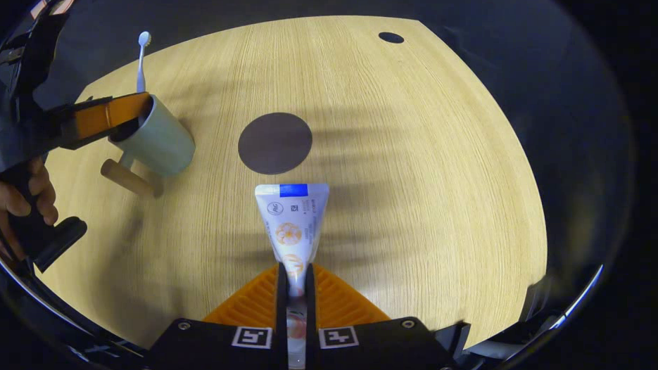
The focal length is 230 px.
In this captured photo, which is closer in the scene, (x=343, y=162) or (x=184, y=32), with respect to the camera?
(x=343, y=162)

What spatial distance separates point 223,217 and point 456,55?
0.53 meters

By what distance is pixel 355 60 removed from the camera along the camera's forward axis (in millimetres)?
319

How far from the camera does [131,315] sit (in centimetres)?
16.0

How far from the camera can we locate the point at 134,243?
0.660 feet

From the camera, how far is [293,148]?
25.4cm

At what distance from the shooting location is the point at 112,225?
0.679ft

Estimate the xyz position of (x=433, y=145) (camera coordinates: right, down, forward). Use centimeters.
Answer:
(13.1, -5.2, 25.6)

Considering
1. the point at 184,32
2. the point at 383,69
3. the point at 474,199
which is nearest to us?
the point at 474,199

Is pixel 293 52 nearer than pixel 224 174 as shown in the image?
No

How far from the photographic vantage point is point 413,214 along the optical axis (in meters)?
0.22

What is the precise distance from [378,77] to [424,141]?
0.14 m

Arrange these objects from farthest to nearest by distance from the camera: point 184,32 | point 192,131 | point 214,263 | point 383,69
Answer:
point 184,32 > point 383,69 > point 192,131 > point 214,263

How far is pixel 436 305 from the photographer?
0.19m

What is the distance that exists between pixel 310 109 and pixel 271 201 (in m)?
0.19

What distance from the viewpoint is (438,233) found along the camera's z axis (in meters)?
0.22

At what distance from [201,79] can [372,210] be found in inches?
14.50

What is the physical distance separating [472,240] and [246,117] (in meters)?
0.33

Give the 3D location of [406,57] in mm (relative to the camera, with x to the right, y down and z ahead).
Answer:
(149, -251, 327)

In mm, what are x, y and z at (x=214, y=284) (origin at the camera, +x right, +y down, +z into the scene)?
(-114, 121, 193)

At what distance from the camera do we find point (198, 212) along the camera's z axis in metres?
0.22

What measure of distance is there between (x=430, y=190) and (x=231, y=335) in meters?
0.23
